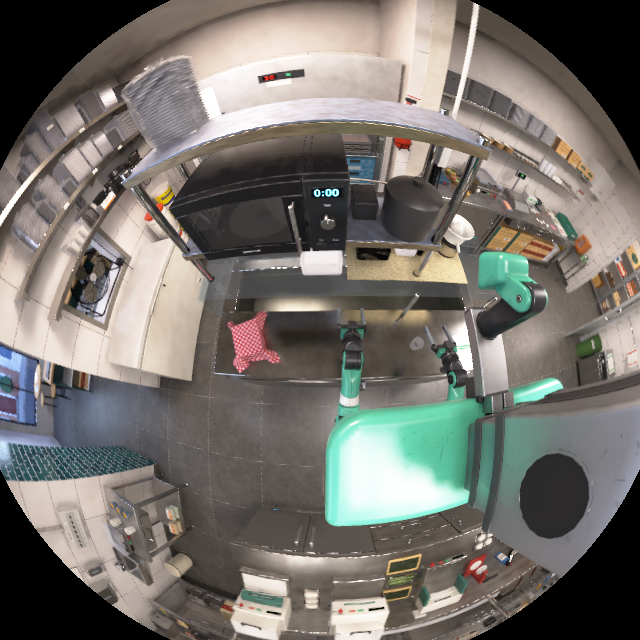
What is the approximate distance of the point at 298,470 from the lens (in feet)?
5.396

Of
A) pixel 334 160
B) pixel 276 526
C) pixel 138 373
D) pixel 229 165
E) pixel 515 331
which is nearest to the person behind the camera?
pixel 334 160

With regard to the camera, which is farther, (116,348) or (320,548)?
(116,348)

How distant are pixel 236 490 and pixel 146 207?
239.4 centimetres

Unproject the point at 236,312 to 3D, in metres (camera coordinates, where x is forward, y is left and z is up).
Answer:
(1.190, 0.492, 0.044)

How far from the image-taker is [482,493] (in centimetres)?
14.2

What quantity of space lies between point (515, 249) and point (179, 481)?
5351 millimetres

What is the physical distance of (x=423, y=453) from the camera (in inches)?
8.70

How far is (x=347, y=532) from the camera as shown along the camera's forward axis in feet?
3.188

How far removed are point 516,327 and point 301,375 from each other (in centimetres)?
284.7

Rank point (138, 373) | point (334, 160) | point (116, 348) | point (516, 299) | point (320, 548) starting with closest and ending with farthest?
point (516, 299) < point (334, 160) < point (320, 548) < point (116, 348) < point (138, 373)

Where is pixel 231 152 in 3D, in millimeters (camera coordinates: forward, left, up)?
(521, 300, 568)

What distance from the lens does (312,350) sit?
3.567 feet

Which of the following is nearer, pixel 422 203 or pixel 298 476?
pixel 422 203

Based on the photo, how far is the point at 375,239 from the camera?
697 millimetres

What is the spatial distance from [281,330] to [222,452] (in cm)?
161.9

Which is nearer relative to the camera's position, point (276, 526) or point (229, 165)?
point (229, 165)

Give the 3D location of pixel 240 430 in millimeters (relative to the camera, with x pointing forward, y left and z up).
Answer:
(1801, 782, -1087)

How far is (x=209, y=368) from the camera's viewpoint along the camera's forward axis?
2037 millimetres

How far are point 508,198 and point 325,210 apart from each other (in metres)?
2.857

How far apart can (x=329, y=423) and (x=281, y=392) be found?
0.538m

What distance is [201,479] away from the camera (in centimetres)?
159.3

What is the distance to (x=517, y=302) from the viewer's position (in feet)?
0.578
